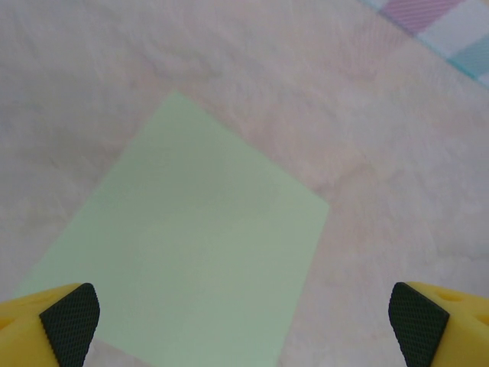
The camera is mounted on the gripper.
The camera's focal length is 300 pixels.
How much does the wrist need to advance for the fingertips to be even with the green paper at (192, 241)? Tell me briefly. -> Around 12.4 centimeters to go.
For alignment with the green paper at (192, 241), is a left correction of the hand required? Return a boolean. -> True
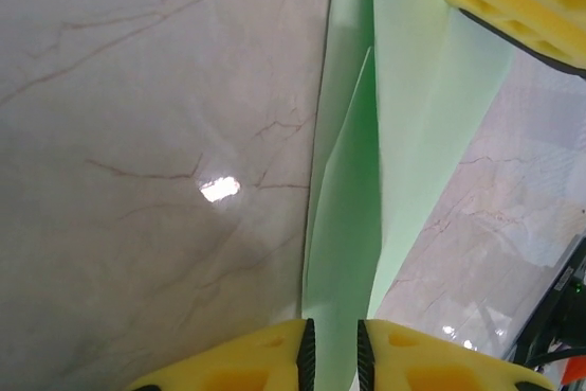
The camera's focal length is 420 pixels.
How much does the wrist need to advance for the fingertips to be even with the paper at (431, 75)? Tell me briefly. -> Around 4.7 centimeters to go.
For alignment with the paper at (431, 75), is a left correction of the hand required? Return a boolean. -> False
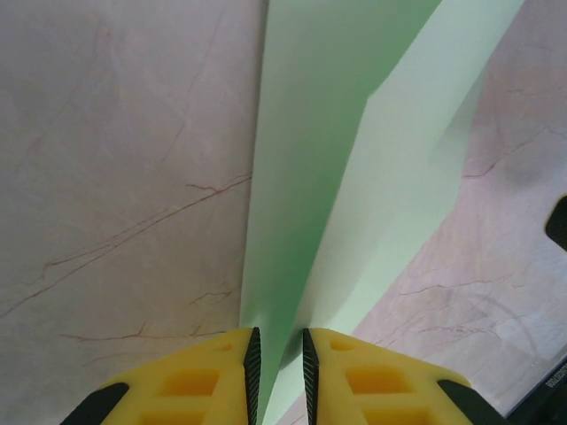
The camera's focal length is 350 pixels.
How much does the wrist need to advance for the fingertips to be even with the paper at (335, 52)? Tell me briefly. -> Around 2.5 centimeters to go.
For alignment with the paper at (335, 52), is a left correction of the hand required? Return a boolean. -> False
